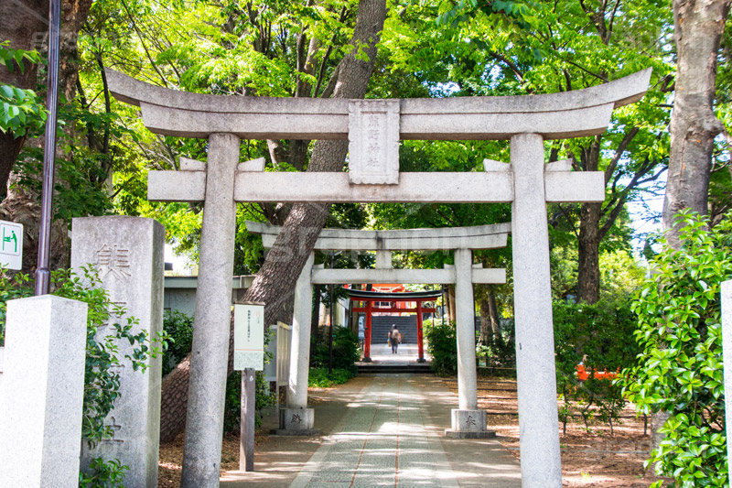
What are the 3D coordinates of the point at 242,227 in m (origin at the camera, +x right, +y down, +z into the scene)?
(-2.77, -0.37, 13.62)

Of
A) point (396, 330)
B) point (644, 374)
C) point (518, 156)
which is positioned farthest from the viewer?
point (396, 330)

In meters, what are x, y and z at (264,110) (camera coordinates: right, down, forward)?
(-1.02, -1.35, 6.16)

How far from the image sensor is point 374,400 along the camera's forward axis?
15.9 m

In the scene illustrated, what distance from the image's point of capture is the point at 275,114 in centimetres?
616

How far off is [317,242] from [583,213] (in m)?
8.77

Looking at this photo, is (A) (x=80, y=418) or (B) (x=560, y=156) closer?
(A) (x=80, y=418)

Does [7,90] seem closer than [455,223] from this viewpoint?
Yes

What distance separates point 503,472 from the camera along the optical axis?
25.0 feet

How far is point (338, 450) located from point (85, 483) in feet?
15.8

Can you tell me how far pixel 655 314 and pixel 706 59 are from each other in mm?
3853

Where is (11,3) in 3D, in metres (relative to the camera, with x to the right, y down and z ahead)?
(-3.63, -2.46, 6.25)

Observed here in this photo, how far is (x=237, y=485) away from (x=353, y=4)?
1027cm

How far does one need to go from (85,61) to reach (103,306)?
8474 mm

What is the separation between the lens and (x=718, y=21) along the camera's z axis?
23.0ft

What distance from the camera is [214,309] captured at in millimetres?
5977

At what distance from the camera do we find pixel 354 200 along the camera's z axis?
6.15 metres

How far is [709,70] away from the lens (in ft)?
23.1

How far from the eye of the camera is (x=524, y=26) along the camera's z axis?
6.70 metres

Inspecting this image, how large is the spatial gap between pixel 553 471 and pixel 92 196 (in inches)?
248

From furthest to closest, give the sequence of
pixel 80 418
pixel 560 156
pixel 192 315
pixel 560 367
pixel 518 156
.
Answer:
pixel 560 156
pixel 192 315
pixel 560 367
pixel 518 156
pixel 80 418

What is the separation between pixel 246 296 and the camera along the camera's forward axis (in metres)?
9.37

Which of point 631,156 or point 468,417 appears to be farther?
point 631,156
